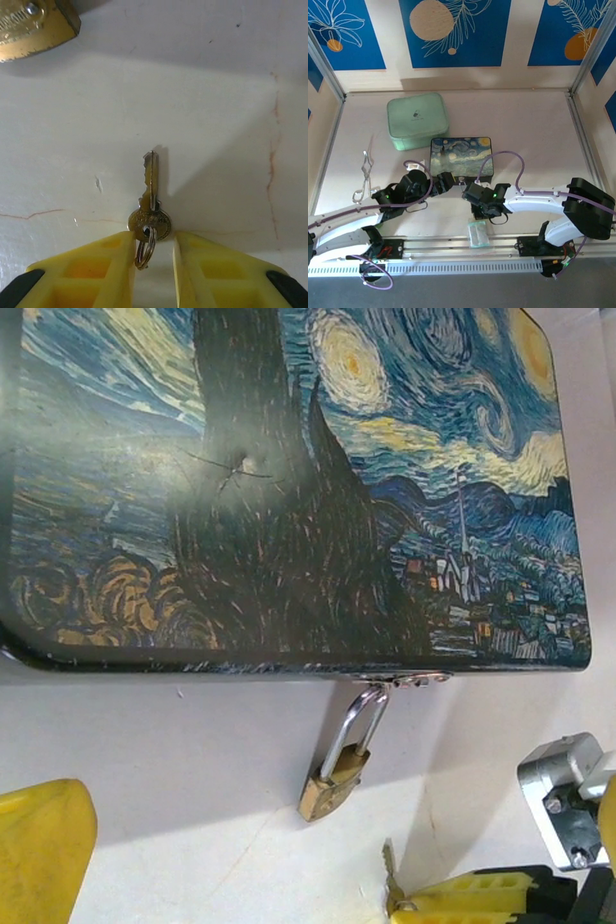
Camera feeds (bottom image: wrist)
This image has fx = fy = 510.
For the small brass padlock at pixel (334, 786), what's the left/right correction for the gripper? Left 0.3cm
How big is the gap between the gripper tips and the key at pixel (391, 878)? 17.9cm
Compute the x-y correction (tool frame, no approach) needed to point the gripper at the Starry Night painted box at pixel (287, 488). Left 1.4cm, then up 4.7cm
Robot self-check: advance 3.3cm in gripper direction; still short of the small brass padlock at pixel (334, 786)? (Y/N) Y
What depth would a depth sensor at the camera report for the Starry Night painted box at pixel (287, 488)? 12.2cm
